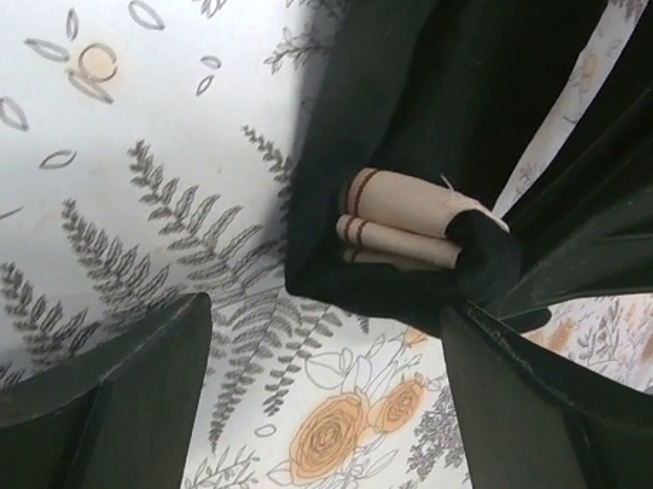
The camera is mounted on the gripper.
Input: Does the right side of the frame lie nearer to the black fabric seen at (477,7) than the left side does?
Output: yes
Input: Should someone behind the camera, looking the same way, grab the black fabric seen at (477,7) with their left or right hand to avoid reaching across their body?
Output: right
